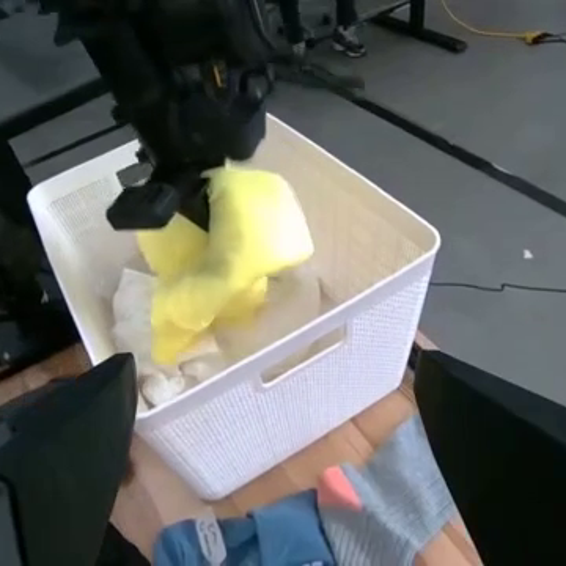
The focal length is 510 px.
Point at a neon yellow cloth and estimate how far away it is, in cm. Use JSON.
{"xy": [214, 266], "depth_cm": 44.3}
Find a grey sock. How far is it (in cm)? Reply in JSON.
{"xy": [385, 503], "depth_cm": 49.3}
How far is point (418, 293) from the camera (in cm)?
44.4
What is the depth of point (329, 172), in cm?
53.8
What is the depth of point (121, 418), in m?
0.095
